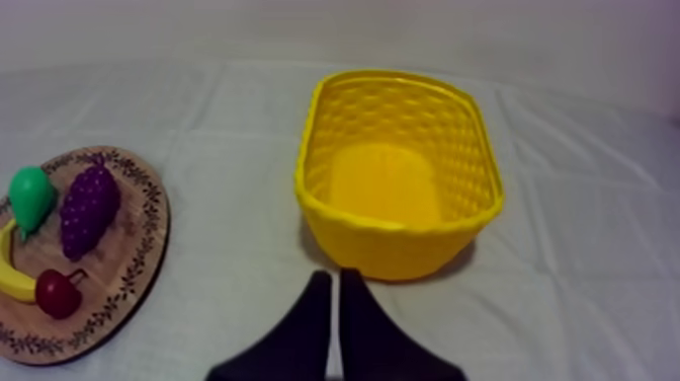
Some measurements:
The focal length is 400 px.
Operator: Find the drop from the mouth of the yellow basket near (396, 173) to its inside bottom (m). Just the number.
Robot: 0.106
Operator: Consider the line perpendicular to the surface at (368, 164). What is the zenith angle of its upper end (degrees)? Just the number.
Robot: 1
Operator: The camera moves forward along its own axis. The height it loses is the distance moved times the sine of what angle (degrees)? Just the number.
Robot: 50
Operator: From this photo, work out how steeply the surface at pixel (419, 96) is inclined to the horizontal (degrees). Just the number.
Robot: 84
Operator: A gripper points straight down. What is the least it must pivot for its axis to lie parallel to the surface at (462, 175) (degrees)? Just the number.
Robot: 16
